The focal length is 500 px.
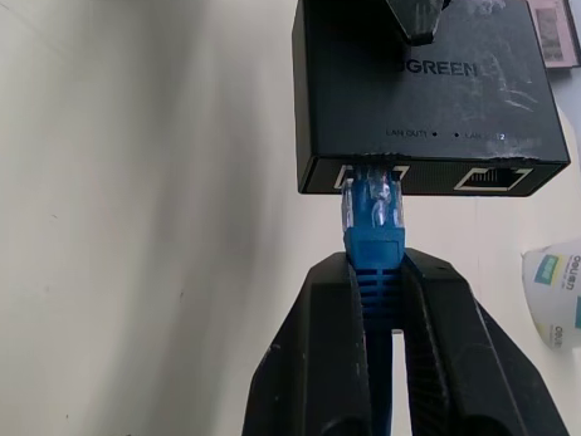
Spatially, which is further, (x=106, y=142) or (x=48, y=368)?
(x=106, y=142)

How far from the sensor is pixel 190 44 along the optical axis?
0.204 meters

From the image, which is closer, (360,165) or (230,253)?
(360,165)

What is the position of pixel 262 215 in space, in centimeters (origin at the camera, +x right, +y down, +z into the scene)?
(-1.1, -0.1, 20.4)

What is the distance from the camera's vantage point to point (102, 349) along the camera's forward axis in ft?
0.448

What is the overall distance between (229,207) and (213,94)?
49mm

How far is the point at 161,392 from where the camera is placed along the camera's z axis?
0.476 feet

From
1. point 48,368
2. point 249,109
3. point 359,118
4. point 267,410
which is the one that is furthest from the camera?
point 249,109

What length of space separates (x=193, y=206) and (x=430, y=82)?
10.2cm

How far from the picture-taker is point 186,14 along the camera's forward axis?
20.8 centimetres

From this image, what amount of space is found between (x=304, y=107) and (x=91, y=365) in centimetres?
8.8

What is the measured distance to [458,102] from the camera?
0.102 m

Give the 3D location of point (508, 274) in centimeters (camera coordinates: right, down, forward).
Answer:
(18.4, 4.8, 40.6)

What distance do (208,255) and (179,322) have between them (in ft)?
0.091

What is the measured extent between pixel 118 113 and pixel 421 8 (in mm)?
107

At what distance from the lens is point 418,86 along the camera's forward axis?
0.102 metres

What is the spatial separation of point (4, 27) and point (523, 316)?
15.80 inches

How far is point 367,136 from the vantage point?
96mm

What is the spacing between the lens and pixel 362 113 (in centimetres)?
9.8

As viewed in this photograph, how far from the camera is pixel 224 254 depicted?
7.18 inches

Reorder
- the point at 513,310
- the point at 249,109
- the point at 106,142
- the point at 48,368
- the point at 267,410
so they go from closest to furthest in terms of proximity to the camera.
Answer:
1. the point at 267,410
2. the point at 48,368
3. the point at 106,142
4. the point at 249,109
5. the point at 513,310

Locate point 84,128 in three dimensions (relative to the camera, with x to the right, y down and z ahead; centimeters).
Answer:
(-6.3, -2.7, 15.6)

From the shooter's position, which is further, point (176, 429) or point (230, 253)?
point (230, 253)
